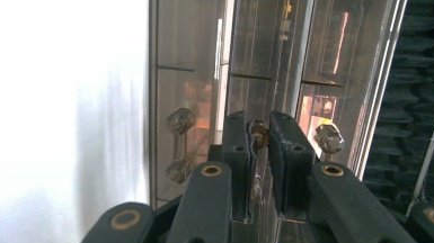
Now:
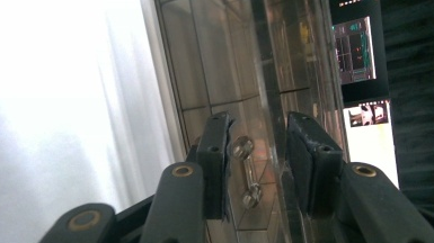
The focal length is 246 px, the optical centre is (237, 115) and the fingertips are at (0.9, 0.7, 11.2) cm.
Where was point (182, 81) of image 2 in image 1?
[163, 36]
